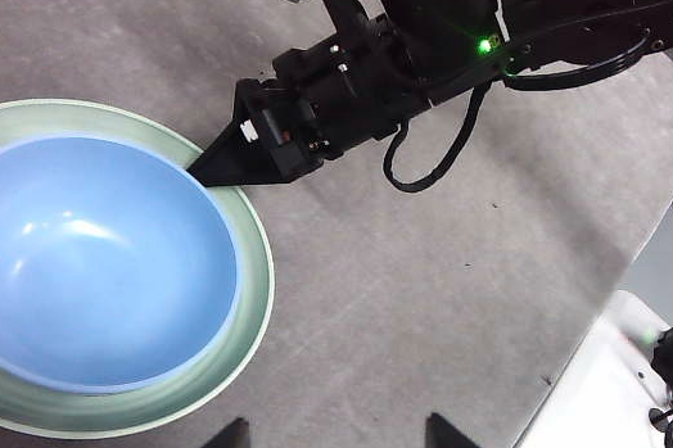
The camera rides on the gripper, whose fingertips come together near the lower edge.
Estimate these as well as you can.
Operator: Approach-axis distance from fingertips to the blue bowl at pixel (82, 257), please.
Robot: Approx. 0.214 m.
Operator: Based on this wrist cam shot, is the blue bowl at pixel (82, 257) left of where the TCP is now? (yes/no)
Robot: Yes
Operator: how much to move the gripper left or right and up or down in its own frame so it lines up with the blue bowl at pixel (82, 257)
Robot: 0.147 m to the left / 0.026 m down.
